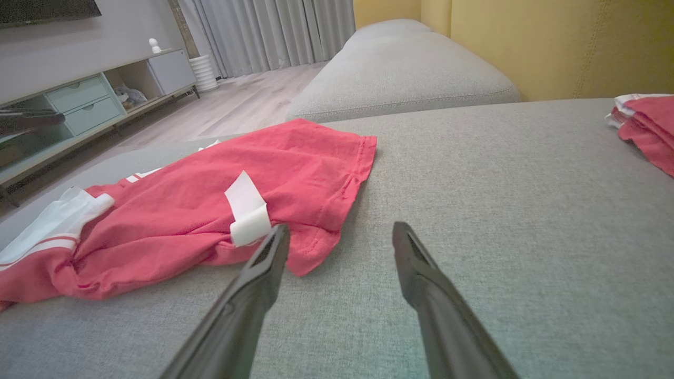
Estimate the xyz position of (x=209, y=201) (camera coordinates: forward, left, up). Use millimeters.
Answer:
(217, 108, 7)

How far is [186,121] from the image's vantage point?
2111mm

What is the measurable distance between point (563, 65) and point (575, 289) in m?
0.542

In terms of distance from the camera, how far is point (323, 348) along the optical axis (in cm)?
14.0

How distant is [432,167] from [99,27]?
3.178 metres

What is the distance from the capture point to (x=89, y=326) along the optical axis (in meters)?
0.179

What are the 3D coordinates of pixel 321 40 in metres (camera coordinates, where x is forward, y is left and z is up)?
(3.253, 0.202, 2.154)

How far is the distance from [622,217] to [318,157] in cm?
22.1

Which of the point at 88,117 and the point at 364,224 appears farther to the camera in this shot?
the point at 88,117

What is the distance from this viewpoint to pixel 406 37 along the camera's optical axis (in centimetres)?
114.8

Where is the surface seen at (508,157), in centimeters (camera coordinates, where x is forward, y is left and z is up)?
(23.3, -15.6, 4.8)

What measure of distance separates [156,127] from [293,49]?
2.084 m

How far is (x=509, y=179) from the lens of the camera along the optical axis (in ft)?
0.686

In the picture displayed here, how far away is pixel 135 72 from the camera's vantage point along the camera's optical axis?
2.246 meters

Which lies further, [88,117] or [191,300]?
[88,117]

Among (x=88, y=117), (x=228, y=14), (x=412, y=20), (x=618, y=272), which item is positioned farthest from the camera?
(x=228, y=14)

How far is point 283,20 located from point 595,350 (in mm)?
3987

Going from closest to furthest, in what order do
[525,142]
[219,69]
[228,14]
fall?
[525,142] → [228,14] → [219,69]

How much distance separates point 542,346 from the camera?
122 millimetres

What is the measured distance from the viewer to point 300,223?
175 mm

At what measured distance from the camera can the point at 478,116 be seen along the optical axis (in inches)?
12.87

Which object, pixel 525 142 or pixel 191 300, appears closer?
pixel 191 300

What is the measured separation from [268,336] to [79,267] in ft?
0.582
